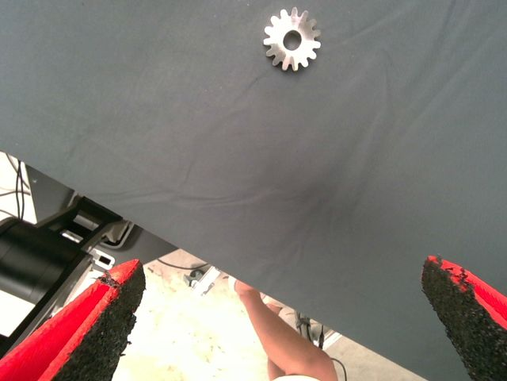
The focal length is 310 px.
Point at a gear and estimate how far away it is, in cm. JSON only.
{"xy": [293, 24], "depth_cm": 25.9}
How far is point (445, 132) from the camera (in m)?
0.32
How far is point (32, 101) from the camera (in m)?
0.30
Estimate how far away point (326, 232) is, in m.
0.36
